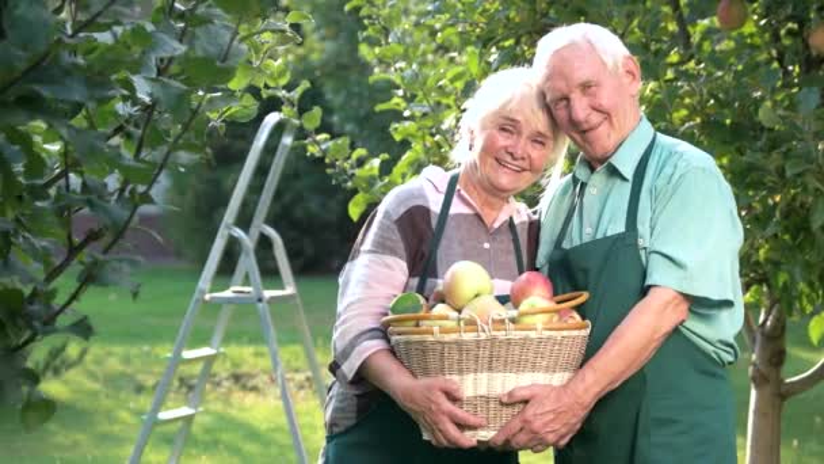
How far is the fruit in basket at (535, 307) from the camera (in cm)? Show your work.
Edge pixels: (515, 318), (557, 318)
Real size: about 7.3 cm
Size in pixels = 557 - 515 = 42 px
Focal length: about 1450 px
Depth = focal length * real size / size in pixels = 1450 * 7.3 / 42 = 252.0 cm
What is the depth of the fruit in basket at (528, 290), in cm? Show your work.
Edge pixels: (510, 290), (553, 290)
Real size: about 7.8 cm
Size in pixels = 553 - 510 = 43 px
Depth = focal length * real size / size in pixels = 1450 * 7.8 / 43 = 263.0 cm
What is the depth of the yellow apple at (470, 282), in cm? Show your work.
Edge pixels: (443, 296), (487, 271)
Real size: about 9.3 cm
Size in pixels = sqrt((487 - 443)^2 + (296 - 271)^2) = 51 px
Depth = focal length * real size / size in pixels = 1450 * 9.3 / 51 = 264.4 cm
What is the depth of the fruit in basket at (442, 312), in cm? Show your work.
Edge pixels: (419, 321), (458, 322)
Real size: about 6.8 cm
Size in pixels = sqrt((458 - 419)^2 + (322 - 321)^2) = 39 px
Depth = focal length * real size / size in pixels = 1450 * 6.8 / 39 = 252.8 cm
